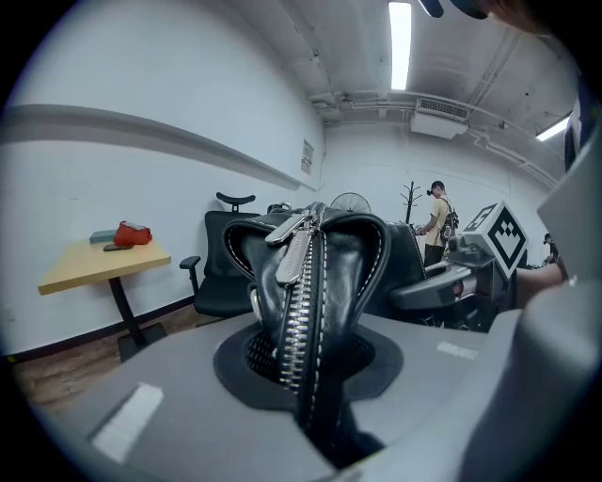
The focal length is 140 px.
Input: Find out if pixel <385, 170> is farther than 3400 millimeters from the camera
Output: no
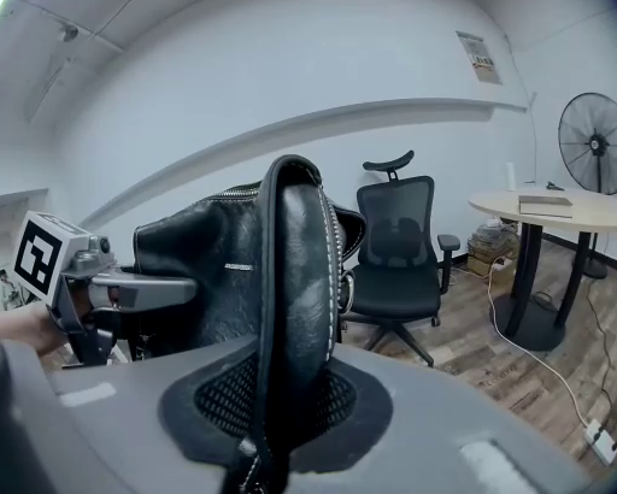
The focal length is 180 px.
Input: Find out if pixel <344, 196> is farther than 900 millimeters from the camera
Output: yes
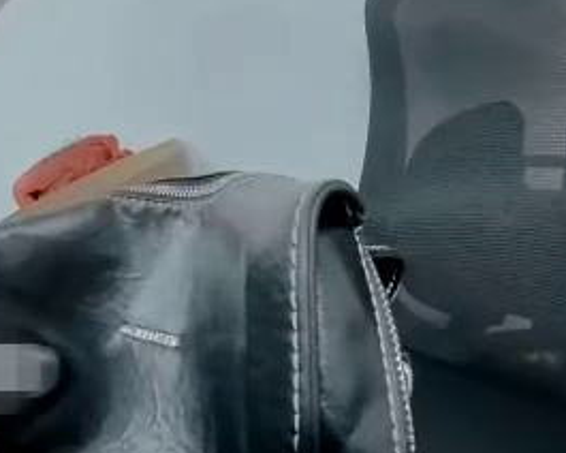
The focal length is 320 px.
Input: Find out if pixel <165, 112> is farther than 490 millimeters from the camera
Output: yes
